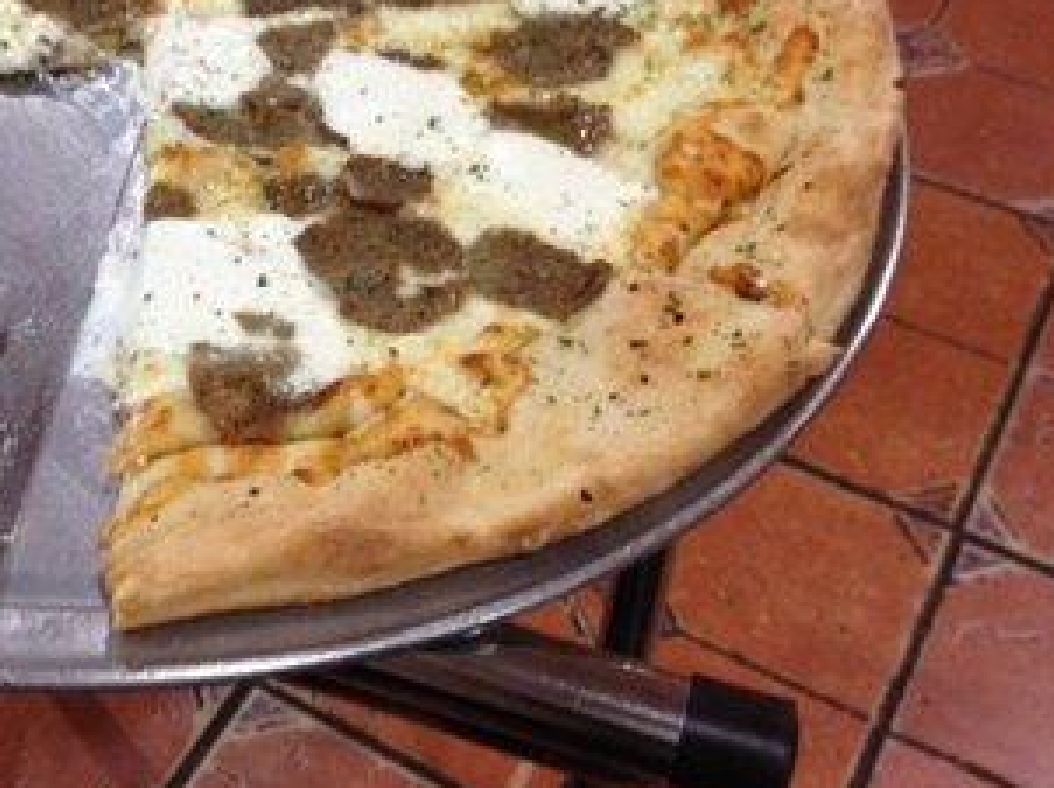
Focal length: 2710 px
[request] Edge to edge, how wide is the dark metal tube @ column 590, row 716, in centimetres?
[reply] 3.2
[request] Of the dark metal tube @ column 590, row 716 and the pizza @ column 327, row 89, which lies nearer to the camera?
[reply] dark metal tube
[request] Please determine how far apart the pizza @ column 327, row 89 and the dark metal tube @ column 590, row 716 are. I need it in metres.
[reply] 0.284
